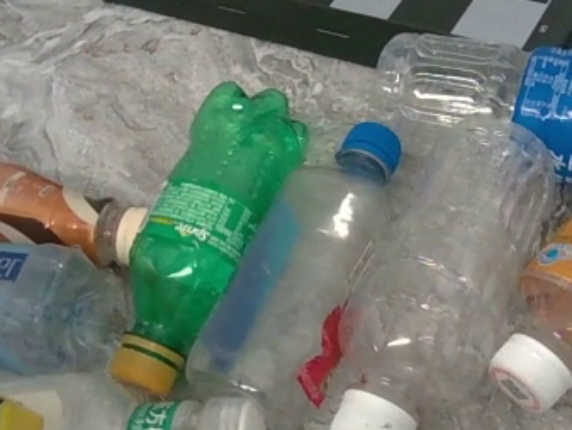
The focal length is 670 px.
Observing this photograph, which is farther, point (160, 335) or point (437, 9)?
point (437, 9)

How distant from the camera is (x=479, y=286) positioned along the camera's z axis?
26.3 centimetres

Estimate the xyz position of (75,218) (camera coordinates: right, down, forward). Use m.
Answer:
(-0.110, 0.002, 0.353)

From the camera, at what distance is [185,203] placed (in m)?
0.313

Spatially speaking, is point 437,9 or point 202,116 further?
point 437,9

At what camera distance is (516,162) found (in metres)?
0.291

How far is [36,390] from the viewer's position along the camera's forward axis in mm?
269

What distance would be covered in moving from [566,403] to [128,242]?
225mm

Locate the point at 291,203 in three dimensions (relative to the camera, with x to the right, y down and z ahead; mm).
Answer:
(3, -5, 314)

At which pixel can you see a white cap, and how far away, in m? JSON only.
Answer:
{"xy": [533, 373], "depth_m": 0.247}

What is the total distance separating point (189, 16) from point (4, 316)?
280mm

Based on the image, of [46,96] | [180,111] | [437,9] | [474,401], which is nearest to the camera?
[474,401]

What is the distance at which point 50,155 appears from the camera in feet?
1.470

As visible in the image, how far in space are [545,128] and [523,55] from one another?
44 mm

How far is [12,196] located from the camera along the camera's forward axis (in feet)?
1.163

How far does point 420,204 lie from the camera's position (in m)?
0.294

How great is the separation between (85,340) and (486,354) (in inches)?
7.72

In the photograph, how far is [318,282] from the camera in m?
0.286
